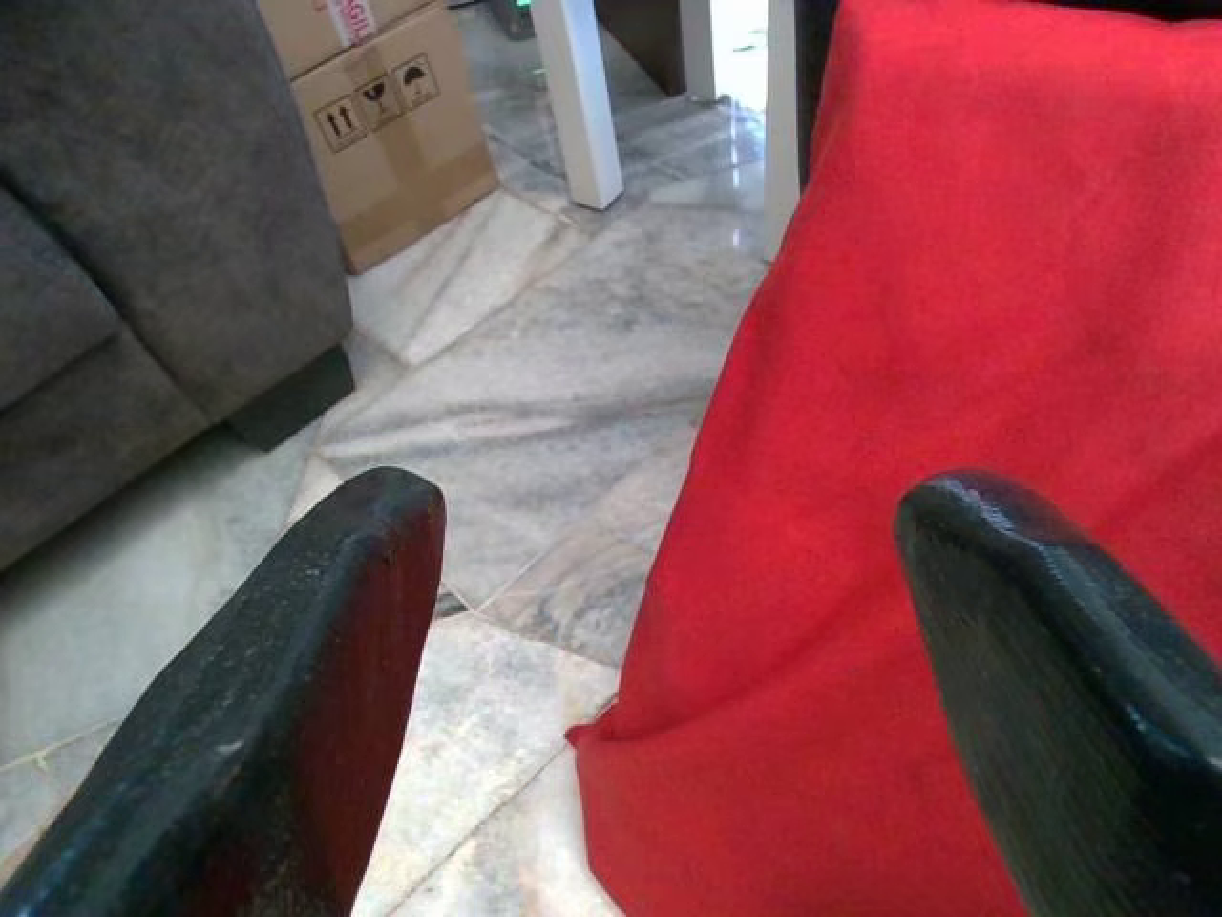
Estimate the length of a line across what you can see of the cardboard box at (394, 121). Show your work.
Real size ≈ 22.0 cm
Edges: (369, 44), (429, 229)
Apparent size = √((429 − 369)² + (229 − 44)²) = 194 px
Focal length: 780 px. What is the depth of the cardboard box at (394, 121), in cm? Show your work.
Distance = focal length × real size / apparent size = 780 × 22.0 / 194 = 88.5 cm
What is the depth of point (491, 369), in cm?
83.6
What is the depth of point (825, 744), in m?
0.319
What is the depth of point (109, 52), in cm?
53.1
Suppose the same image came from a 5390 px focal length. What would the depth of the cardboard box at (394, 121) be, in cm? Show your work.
Distance = focal length × real size / apparent size = 5390 × 22.0 / 194 = 611.2 cm
